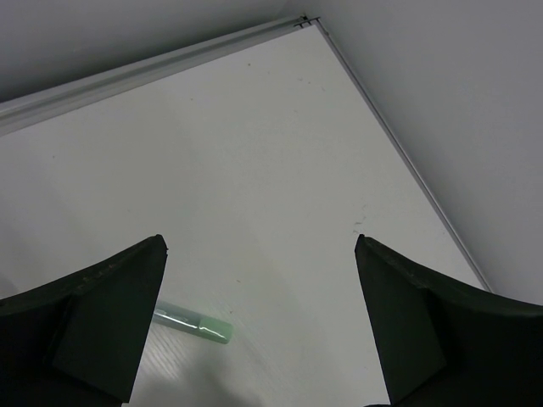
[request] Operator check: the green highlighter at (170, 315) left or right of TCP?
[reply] left
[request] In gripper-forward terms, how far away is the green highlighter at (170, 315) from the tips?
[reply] 6.2 cm
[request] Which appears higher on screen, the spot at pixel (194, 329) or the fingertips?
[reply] the fingertips
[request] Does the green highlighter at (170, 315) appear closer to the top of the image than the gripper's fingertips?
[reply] no
